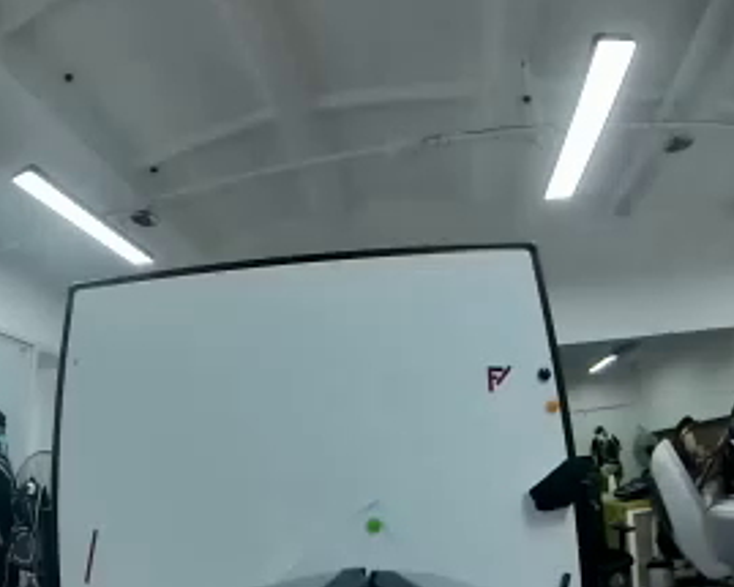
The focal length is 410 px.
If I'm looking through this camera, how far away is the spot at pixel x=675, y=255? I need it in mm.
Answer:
4456 mm
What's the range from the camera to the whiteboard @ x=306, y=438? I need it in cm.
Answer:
84.9 cm
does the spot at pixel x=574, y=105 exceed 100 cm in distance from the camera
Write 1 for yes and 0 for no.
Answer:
1
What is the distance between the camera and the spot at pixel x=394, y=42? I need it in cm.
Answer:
281.1 cm
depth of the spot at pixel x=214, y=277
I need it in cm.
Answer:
102.0 cm
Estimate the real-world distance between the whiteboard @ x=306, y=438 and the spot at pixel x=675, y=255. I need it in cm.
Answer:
540.1 cm
